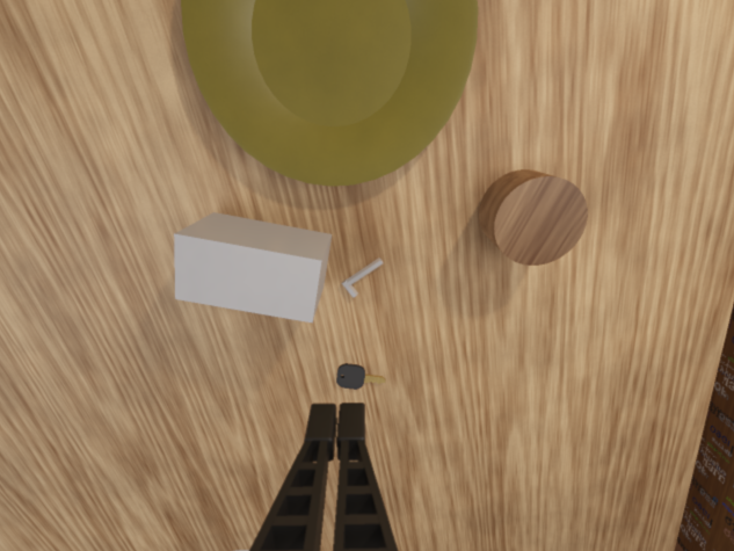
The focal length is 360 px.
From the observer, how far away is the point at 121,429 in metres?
0.366

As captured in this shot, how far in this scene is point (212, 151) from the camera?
26.0cm

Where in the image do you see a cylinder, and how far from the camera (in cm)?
(533, 216), 23.5 cm

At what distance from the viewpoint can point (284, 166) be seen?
250mm

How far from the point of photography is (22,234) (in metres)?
0.287

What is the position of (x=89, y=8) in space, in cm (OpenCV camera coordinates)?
(-17.6, -16.9, 22.8)

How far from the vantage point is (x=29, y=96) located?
0.815 ft

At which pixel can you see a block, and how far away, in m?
[252, 266], 0.230 m

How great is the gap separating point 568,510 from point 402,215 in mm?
381

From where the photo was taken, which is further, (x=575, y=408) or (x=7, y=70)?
(x=575, y=408)

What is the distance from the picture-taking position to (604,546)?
1.380 ft

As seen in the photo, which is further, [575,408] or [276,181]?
[575,408]

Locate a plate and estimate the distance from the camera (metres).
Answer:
(331, 77), 0.237 metres

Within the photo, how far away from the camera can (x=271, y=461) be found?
37.8 cm

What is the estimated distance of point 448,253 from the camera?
0.286 metres

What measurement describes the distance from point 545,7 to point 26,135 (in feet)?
1.189

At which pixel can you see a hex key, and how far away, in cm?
[360,276], 29.0 cm

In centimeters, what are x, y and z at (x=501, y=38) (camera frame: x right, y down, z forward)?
(8.6, -15.1, 23.0)

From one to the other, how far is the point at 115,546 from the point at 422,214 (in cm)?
53.8

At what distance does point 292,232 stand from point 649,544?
20.95 inches

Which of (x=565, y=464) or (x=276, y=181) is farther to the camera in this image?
(x=565, y=464)
